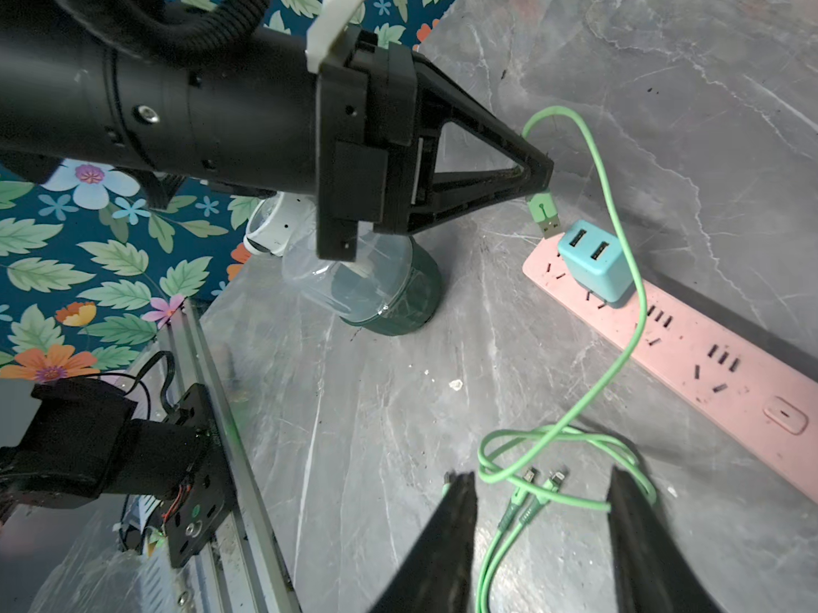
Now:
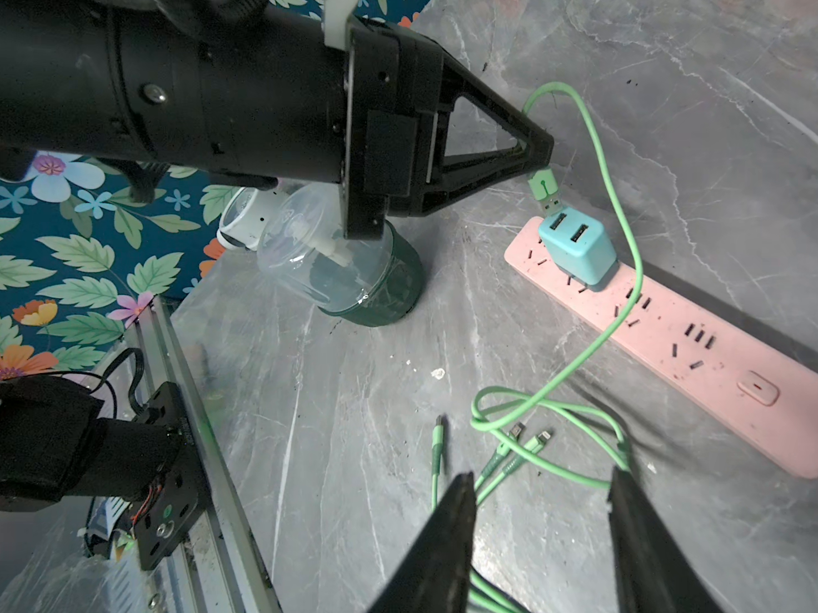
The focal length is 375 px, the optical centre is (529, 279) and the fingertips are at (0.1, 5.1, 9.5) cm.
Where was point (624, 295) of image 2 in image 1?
[644, 313]
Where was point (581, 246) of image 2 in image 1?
[601, 264]
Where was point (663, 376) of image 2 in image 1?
[684, 398]
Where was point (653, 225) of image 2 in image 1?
[674, 238]
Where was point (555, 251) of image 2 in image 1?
[574, 267]
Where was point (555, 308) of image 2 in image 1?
[573, 322]
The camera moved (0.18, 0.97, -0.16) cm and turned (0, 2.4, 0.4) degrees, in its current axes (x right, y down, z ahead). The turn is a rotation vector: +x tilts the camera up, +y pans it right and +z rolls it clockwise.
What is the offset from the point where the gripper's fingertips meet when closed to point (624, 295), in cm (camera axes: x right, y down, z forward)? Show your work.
Match in image 1: (644, 313)
Lens distortion: small, but non-square pixels can throw off triangulation
Estimated depth ~ 23.9 cm
Right of the camera = (x - centre x) * depth / focal length = (624 - 529) * 23.9 / 375 = 6.1 cm
Down from the camera = (y - centre y) * depth / focal length = (295 - 279) * 23.9 / 375 = 1.0 cm
From the fingertips = (right, down, depth) - fingertips = (6.1, 1.0, 23.9) - (0.1, 5.1, 9.5) = (6.0, -4.1, 14.4) cm
Would the fingertips close on that exact spot? no
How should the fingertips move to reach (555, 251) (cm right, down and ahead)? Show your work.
Match in image 1: (574, 267)
Lens distortion: small
Corrected for the turn = (574, 267) rotated by (0, -2.4, -0.4) degrees = (558, 267)
Shift in y = 267 - 251 = 16 px
Pixels from centre = 267 - 279 = -12 px
Depth = (focal length * move down - pixels from centre * move ahead) / shift = (375 * 0.97 - (-12) * (-0.16)) / 16 = (363.75 - 1.92) / 16 = 361.83 / 16 = 22.6 cm
Right of the camera = (x - centre x) * depth / focal length = (555 - 529) * 22.6 / 375 = 1.6 cm
Down from the camera = (y - centre y) * depth / focal length = (251 - 279) * 22.6 / 375 = -1.7 cm
From the fingertips = (right, down, depth) - fingertips = (1.6, -1.7, 22.6) - (0.1, 5.1, 9.5) = (1.5, -6.8, 13.1) cm
Would the fingertips close on that exact spot? no
